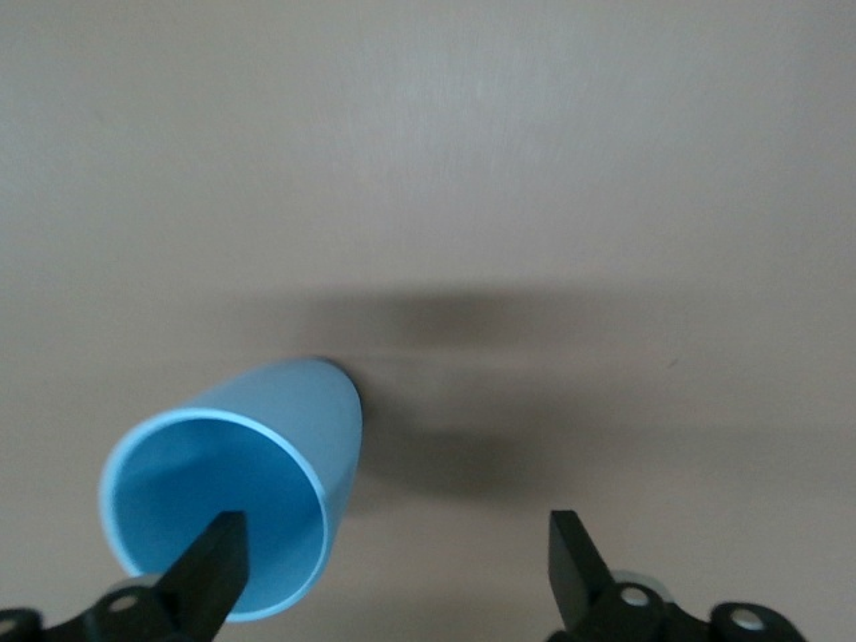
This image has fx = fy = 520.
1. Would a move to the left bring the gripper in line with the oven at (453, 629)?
This image doesn't seem to have an oven in it.
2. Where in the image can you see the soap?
I can't find the soap in this picture.
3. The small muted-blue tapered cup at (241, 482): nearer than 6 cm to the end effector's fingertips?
Nope
